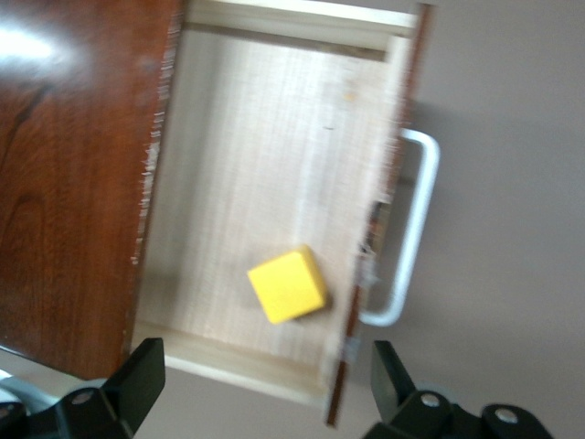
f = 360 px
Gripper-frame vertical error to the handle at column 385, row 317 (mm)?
Down by 46mm

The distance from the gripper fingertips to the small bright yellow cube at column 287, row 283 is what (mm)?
144mm

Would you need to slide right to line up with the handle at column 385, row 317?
Yes

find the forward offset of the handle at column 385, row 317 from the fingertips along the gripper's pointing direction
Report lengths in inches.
6.0in

